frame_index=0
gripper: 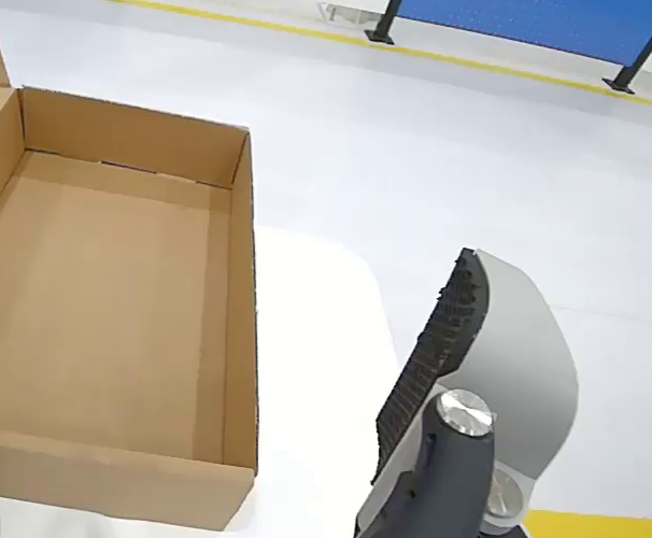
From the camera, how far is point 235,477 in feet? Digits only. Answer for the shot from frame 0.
0.8
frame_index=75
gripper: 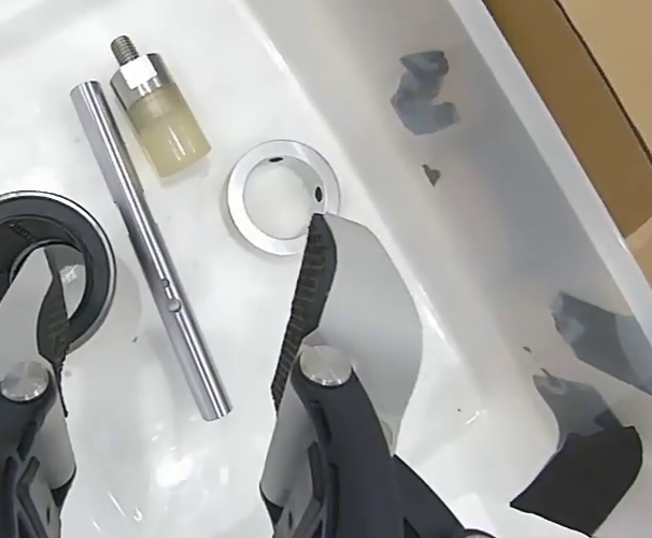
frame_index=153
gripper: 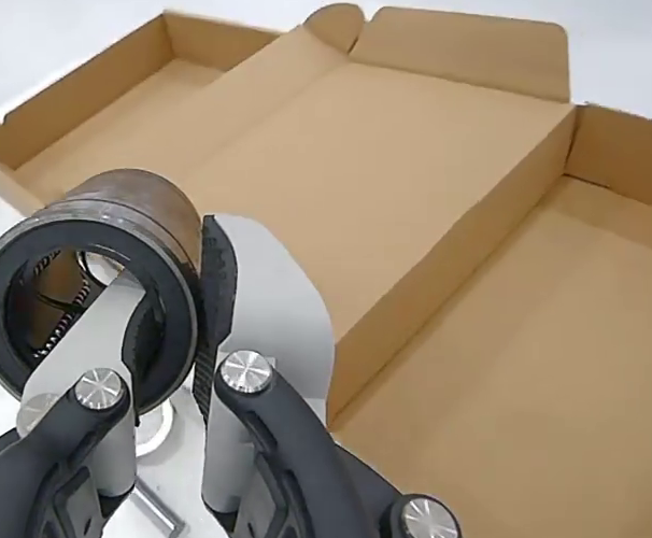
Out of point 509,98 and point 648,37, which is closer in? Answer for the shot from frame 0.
point 509,98
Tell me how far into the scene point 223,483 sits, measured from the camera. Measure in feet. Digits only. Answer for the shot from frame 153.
0.3
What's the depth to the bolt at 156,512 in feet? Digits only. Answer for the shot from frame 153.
1.0
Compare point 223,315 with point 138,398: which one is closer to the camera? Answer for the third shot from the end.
point 138,398
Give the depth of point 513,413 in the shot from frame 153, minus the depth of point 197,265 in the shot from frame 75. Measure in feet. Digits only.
0.4
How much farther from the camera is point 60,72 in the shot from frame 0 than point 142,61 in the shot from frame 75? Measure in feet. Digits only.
5.2
